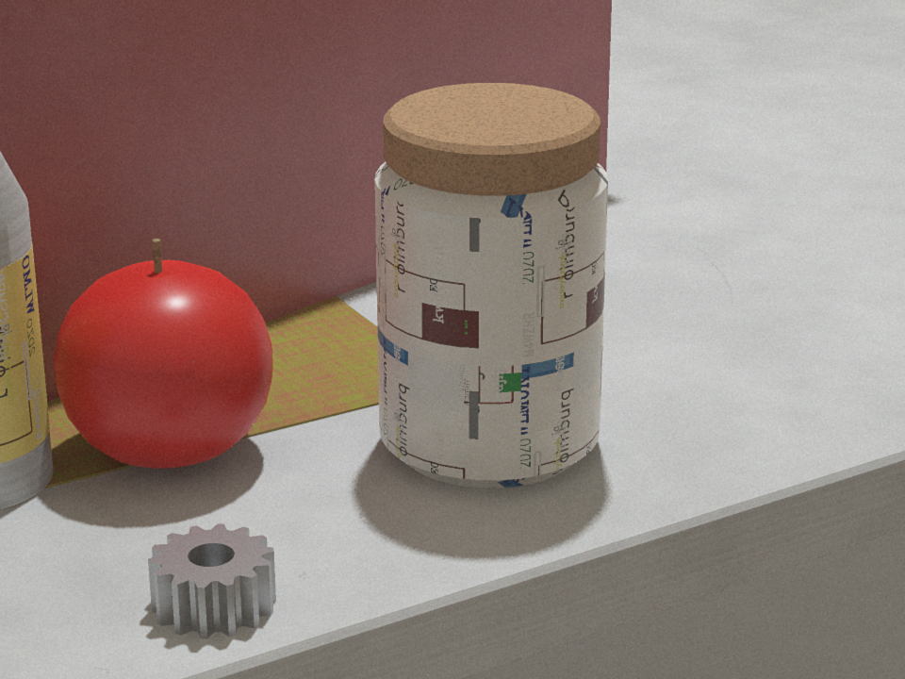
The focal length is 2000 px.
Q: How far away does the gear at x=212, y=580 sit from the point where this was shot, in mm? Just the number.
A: 529
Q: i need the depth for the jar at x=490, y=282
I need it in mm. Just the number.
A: 573
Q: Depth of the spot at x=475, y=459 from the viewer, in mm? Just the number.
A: 597
